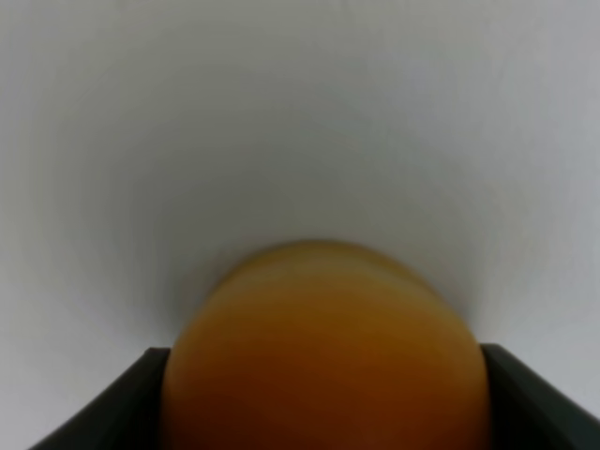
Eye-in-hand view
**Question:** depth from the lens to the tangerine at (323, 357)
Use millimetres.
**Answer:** Its depth is about 85 millimetres.

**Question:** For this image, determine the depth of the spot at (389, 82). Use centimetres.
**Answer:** Around 10.8 centimetres.

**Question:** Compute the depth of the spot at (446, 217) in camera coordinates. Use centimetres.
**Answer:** Depth: 12.0 centimetres.

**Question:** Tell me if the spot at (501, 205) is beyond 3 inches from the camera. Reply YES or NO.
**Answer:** YES

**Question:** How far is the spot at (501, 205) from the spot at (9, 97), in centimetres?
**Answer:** Close to 10.2 centimetres.

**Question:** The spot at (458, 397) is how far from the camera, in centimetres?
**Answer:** I'd say 9.0 centimetres.

